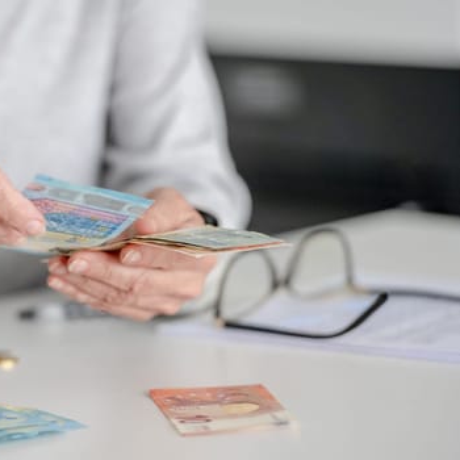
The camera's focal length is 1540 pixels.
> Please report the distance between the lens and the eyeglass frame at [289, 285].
The camera is 1148 millimetres from the eyeglass frame at [289, 285].
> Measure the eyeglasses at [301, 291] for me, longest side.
I'd put the eyeglasses at [301, 291] at 177 millimetres.
